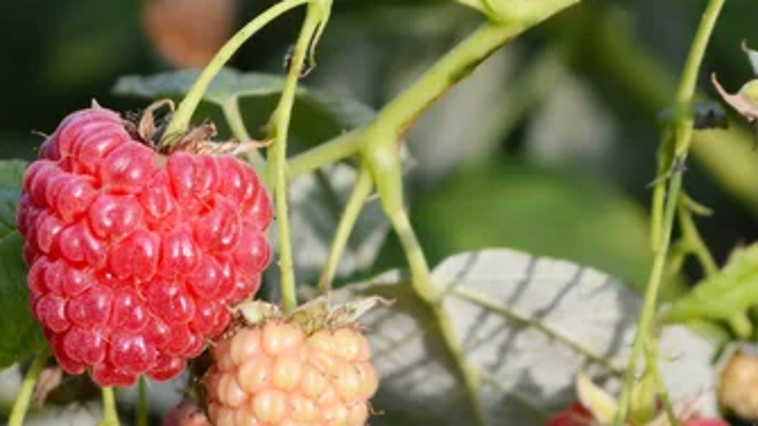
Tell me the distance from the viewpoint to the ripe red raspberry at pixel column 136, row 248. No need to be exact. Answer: 9 in.
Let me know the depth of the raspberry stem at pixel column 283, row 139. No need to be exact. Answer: 9 in.
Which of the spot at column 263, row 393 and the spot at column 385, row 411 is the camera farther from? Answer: The spot at column 385, row 411.
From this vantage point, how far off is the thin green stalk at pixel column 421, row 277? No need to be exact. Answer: 10 in.
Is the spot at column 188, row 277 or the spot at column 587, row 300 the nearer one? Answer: The spot at column 188, row 277.
